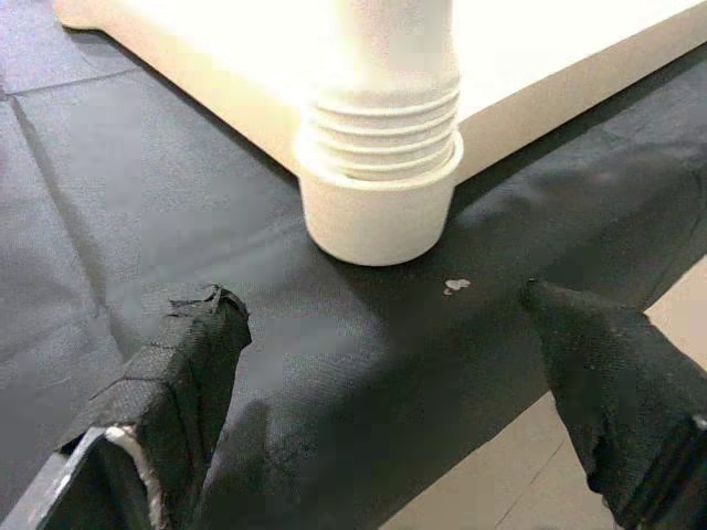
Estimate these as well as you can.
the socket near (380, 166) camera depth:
12.9 centimetres
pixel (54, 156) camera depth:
22.5 centimetres
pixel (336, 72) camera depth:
11.2 centimetres
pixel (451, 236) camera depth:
17.8 centimetres
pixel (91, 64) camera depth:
30.1 centimetres
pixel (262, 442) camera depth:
12.2 centimetres
